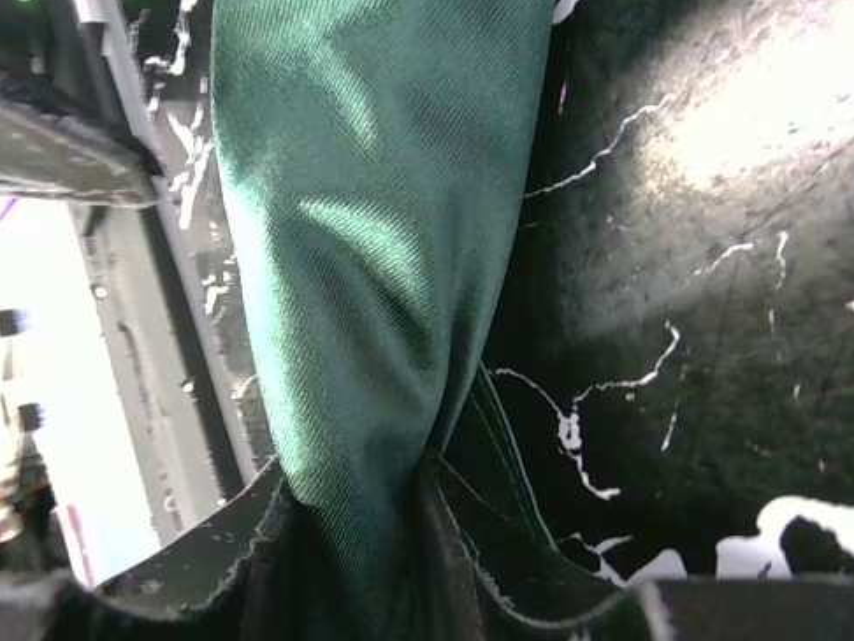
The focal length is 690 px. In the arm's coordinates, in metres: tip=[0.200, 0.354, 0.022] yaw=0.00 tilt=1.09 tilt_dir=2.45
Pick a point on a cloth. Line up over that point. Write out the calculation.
Cloth: at (373, 202)
Spot straight below the gripper: (415, 442)
Gap right in the image ≈ 0.031 m, after correcting for the viewing angle (in raw pixels, the point is left of the landing spot)
Gap up in the image ≈ 0.055 m
Image right, in the arm's axes = (cos(yaw), sin(yaw)) = (cos(0.00), sin(0.00)) = (1.000, 0.000)
Image up, in the arm's axes = (-sin(yaw), cos(yaw)) = (0.000, 1.000)
Move = gap right * image right + gap up * image up = 0.031 * (1.000, 0.000) + 0.055 * (0.000, 1.000) = (0.031, 0.055) m
New position = tip + move = (0.200, 0.354) + (0.031, 0.055) = (0.231, 0.409) m
Distance to move = sqrt(0.031^2 + 0.055^2) = 0.063 m
Lined up already (within 0.02 m)? 0.063 >= 0.02, so no
